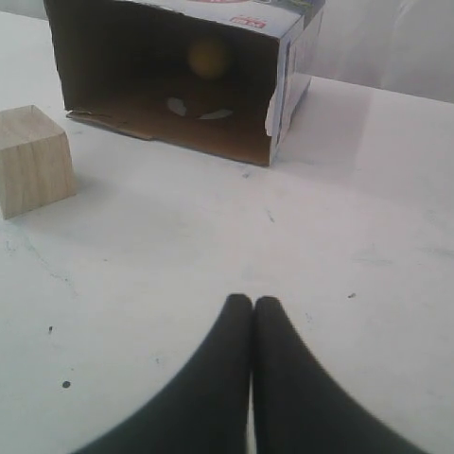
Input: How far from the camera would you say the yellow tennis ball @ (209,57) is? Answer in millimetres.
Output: 647
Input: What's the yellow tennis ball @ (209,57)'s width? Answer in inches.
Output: 2.3
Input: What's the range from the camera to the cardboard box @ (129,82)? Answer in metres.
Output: 0.609
